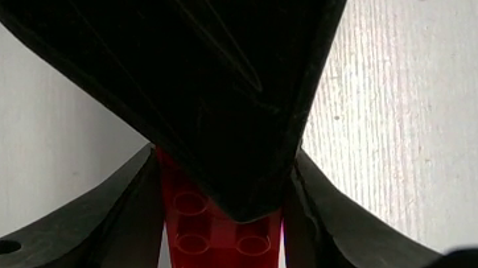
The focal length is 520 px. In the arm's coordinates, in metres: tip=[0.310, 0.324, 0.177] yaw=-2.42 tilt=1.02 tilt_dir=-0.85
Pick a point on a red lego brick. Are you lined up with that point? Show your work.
Red lego brick: at (213, 248)
Where the gripper would land if lowered straight down: (225, 155)
Gap right in the image ≈ -0.003 m
Gap up in the image ≈ -0.027 m
Image right, in the arm's axes = (cos(yaw), sin(yaw)) = (cos(-2.42), sin(-2.42)) = (-0.751, -0.661)
Image up, in the arm's axes = (-sin(yaw), cos(yaw)) = (0.661, -0.751)
Move = gap right × image right + gap up × image up = -0.003 × (-0.751, -0.661) + (-0.027) × (0.661, -0.751) = (-0.016, 0.022) m
Goal = tip + move = (0.310, 0.324) + (-0.016, 0.022) = (0.294, 0.346) m
Distance to move = √((-0.016)² + 0.022²) = 0.027 m
Lined up (within 0.02 m)? 0.027 ≥ 0.02, so no
